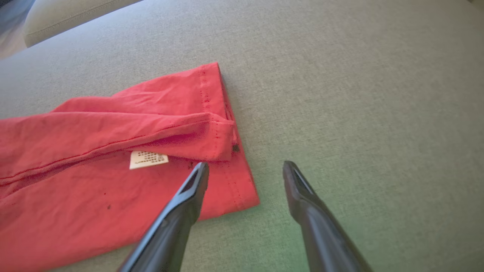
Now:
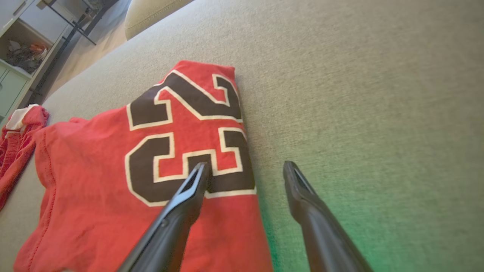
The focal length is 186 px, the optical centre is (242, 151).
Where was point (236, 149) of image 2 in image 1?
moved
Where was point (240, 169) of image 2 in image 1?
moved
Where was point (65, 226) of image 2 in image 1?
out of view
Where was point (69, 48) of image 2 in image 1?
out of view
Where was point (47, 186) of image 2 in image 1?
out of view
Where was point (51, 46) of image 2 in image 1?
out of view
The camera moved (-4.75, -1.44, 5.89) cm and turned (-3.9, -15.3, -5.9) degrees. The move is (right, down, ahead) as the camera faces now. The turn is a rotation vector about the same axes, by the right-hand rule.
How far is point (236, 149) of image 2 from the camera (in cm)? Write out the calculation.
Match in image 1: it moved, so can't triangulate
Depth by eye: about 11.1 cm
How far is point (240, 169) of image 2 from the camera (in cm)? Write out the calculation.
Match in image 1: it moved, so can't triangulate
Depth by eye: about 10.6 cm
